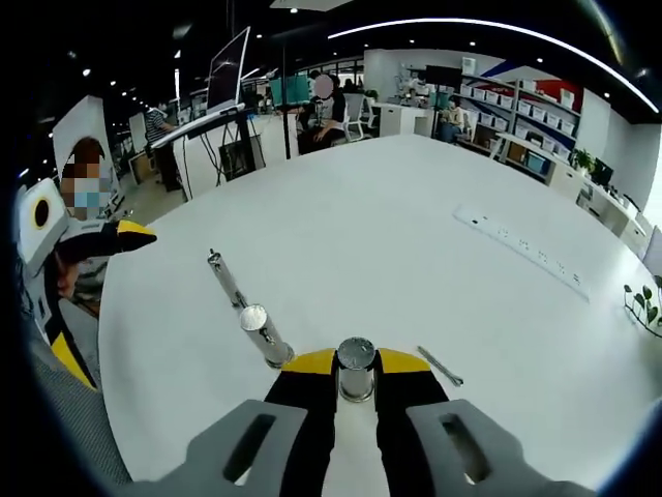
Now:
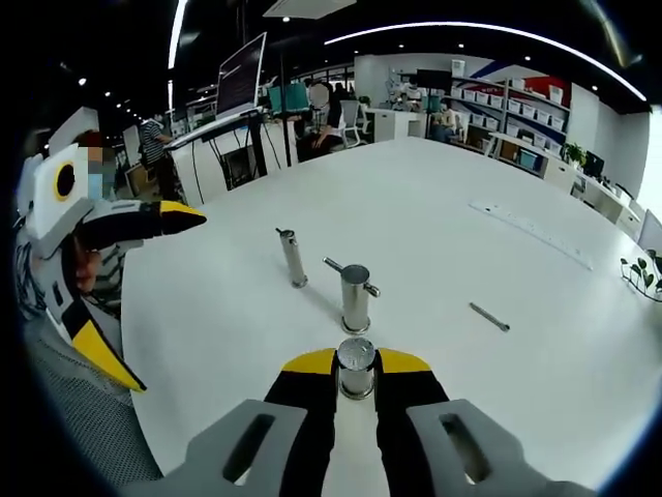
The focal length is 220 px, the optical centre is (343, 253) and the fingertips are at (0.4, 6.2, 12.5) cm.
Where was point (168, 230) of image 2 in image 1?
[126, 248]
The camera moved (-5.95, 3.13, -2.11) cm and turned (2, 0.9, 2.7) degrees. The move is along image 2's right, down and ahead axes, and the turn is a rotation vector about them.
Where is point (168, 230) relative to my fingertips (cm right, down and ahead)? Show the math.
Match in image 1: (126, 248)
Lens distortion: too large to triangulate
Estimated depth ≈ 14.8 cm
Right of the camera ≈ -15.6 cm
Down from the camera ≈ -2.0 cm
Offset = (right, down, depth) - fingertips = (-15.6, -2.0, 14.8) - (0.4, 6.2, 12.5) = (-16.0, -8.2, 2.3) cm
Is that point where the fingertips would close? no
